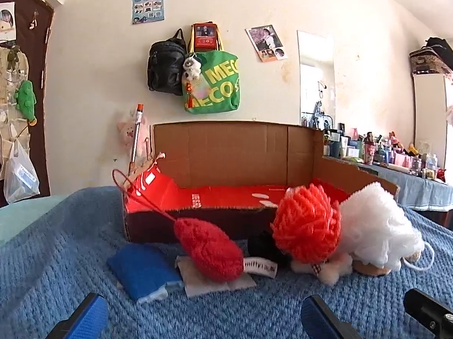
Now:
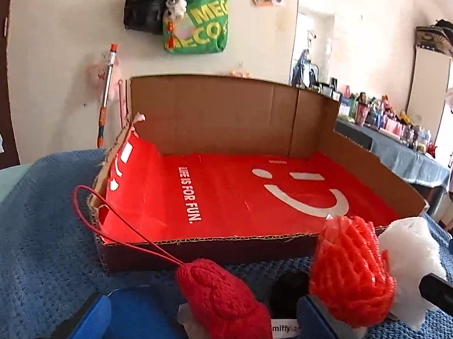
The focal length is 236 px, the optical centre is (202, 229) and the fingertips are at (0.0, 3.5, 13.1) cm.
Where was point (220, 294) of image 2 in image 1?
[200, 227]
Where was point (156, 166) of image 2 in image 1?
[173, 192]
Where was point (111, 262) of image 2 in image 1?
[132, 231]
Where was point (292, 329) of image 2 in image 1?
[262, 267]
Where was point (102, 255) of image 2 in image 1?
[126, 224]
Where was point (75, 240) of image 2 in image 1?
[107, 227]
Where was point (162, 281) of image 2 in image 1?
[167, 246]
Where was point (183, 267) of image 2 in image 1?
[178, 220]
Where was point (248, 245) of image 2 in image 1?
[229, 215]
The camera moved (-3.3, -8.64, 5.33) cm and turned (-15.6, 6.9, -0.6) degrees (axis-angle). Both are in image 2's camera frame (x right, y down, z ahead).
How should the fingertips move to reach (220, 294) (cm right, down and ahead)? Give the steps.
Same point in image 1: (200, 227)
Lens distortion: small
Without the rotation = (200, 227) rotated by (15.6, -6.9, 0.6) degrees = (171, 160)
Disparity in y = 160 - 294 = -134 px
Pixels from centre = 160 - 229 = -69 px
Depth = (focal length * move down - pixels from centre * move ahead) / disparity = (236 * (-8.64) - (-69) * 5.33) / (-134) = (-2039.04 - (-367.77)) / (-134) = -1671.27 / (-134) = 12.5 cm
Right of the camera: about 1.0 cm
Down from the camera: about 3.6 cm
From the fingertips = (right, down, depth) - fingertips = (1.0, 3.6, 12.5) - (0.0, 3.5, 13.1) = (1.0, 0.1, -0.6) cm
Between the fingers? yes
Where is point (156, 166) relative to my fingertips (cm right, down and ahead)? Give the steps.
Same point in image 1: (173, 192)
Lens distortion: small
Without the rotation = (173, 192) rotated by (15.6, -6.9, 0.6) degrees = (140, 119)
Disparity in y = 119 - 166 = -47 px
Pixels from centre = 119 - 229 = -110 px
Depth = (focal length * move down - pixels from centre * move ahead) / disparity = (236 * (-8.64) - (-110) * 5.33) / (-47) = (-2039.04 - (-586.3)) / (-47) = -1452.74 / (-47) = 30.9 cm
Right of the camera: about -6.3 cm
Down from the camera: about -8.5 cm
From the fingertips = (right, down, depth) - fingertips = (-6.3, -8.5, 30.9) - (0.0, 3.5, 13.1) = (-6.3, -12.0, 17.8) cm
Between the fingers? no
